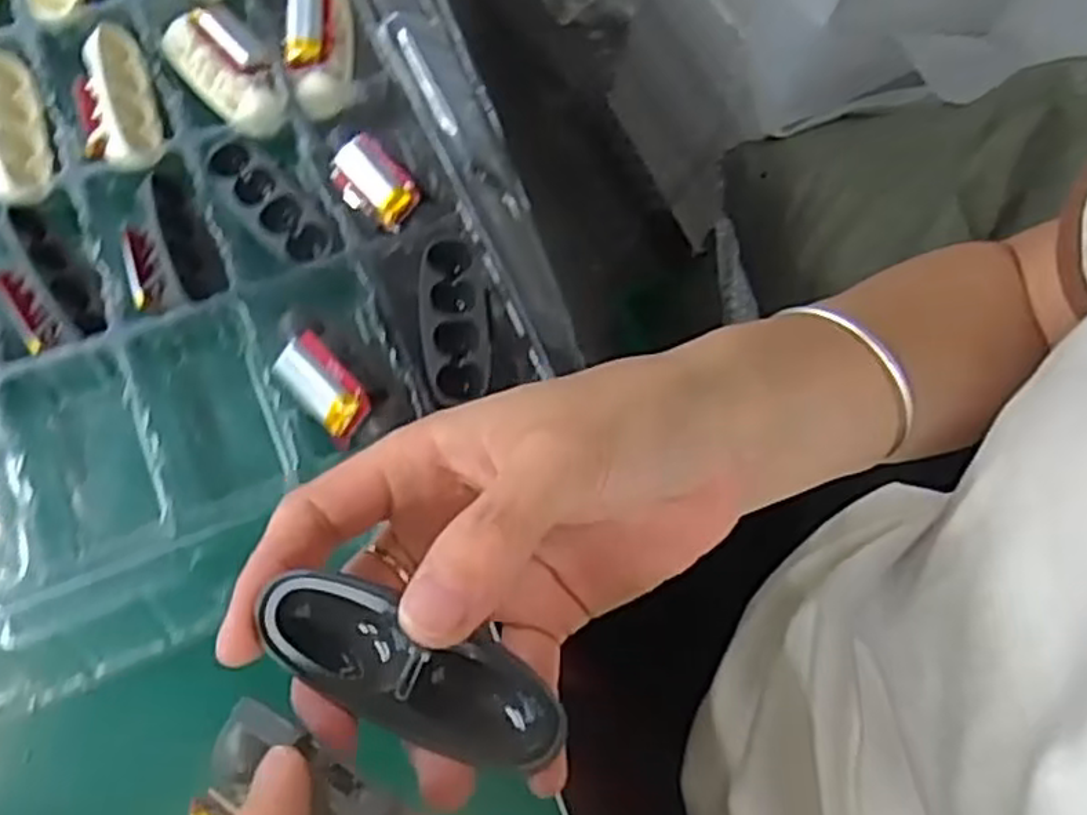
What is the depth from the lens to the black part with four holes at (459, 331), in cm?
32.1
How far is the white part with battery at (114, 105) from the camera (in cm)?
35.7
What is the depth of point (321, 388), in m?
0.30
